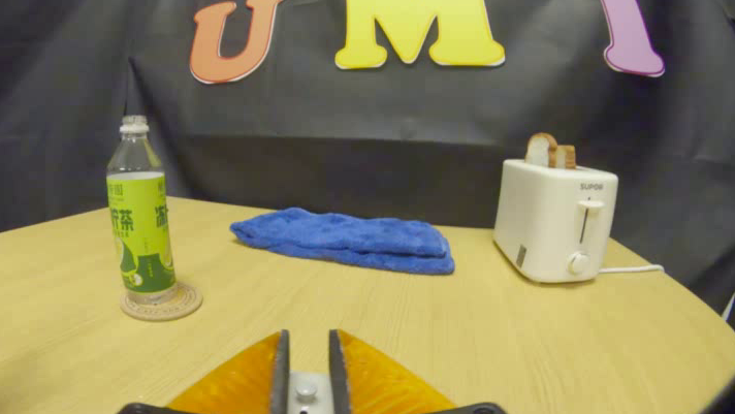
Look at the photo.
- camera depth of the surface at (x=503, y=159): 58 centimeters.
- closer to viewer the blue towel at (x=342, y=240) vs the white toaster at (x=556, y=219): The white toaster.
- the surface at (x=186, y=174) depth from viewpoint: 81 centimeters.
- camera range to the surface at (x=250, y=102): 71 centimeters.
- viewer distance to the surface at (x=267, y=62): 69 centimeters.
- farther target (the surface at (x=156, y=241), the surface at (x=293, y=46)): The surface at (x=293, y=46).
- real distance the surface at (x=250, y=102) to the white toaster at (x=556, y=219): 70 centimeters.
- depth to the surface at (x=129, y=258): 25 centimeters.
